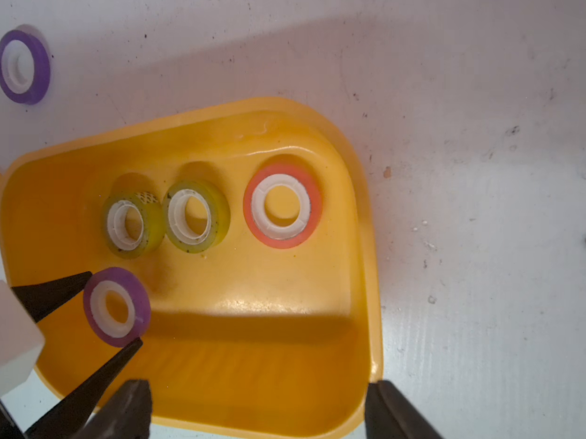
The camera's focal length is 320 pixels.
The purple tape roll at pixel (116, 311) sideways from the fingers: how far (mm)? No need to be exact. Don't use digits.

One hundred eighteen millimetres to the left.

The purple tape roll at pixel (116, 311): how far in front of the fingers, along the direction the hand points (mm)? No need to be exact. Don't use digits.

One hundred twenty-five millimetres.

